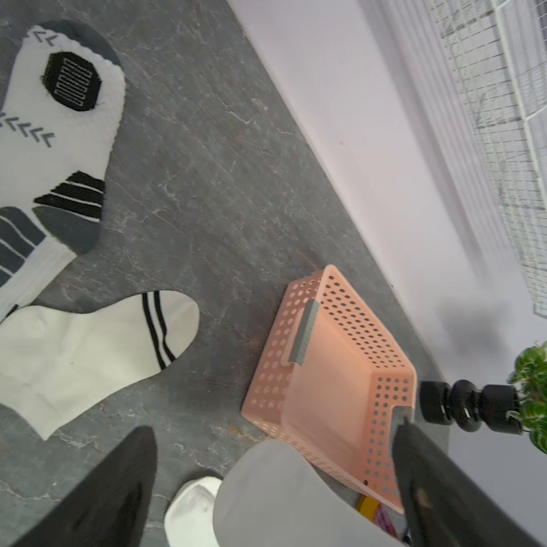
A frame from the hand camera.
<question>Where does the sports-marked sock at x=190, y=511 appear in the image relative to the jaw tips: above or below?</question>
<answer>The sports-marked sock at x=190, y=511 appears below the jaw tips in the image.</answer>
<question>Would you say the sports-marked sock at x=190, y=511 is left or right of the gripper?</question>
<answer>Confirmed: left.</answer>
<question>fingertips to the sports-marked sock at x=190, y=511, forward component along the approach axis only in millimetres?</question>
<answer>The sports-marked sock at x=190, y=511 is 111 mm ahead.</answer>
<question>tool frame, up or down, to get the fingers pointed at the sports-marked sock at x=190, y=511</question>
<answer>Move down.</answer>
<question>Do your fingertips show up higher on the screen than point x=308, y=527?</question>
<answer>Yes.</answer>
